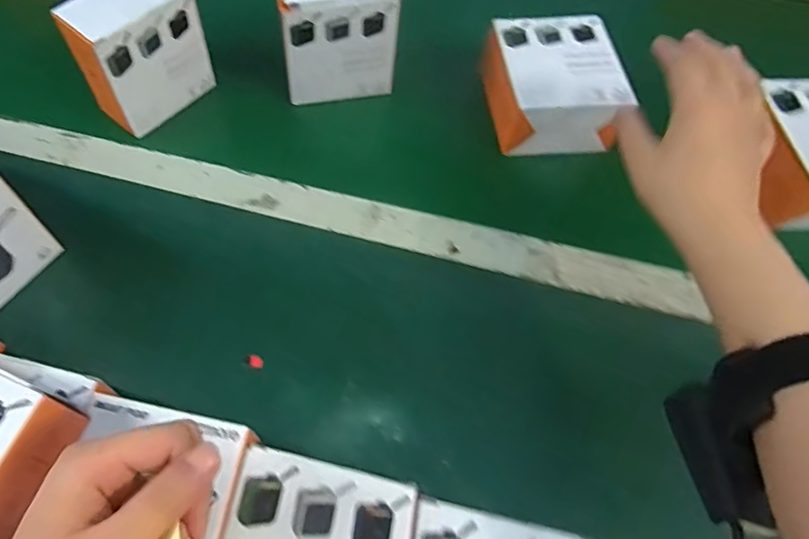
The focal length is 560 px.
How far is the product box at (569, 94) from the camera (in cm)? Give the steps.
Edges: (483, 85), (631, 86)
Actual size ≈ 13.4 cm
Size in pixels = √((631 − 483)² + (86 − 85)²) = 148 px
Depth = focal length × actual size / size in pixels = 560 × 13.4 / 148 = 50.7 cm
